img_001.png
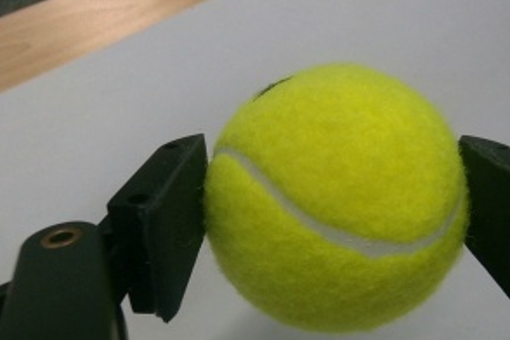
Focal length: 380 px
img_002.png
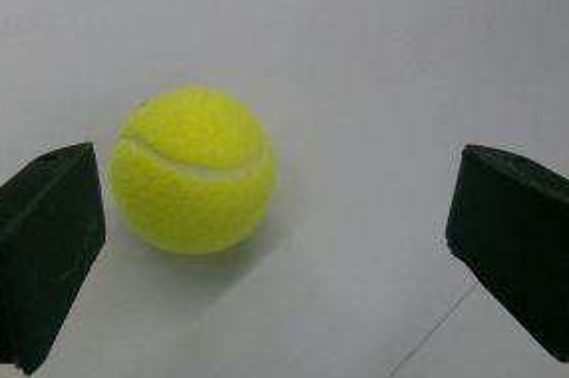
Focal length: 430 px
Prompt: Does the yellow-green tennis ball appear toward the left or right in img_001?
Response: Right.

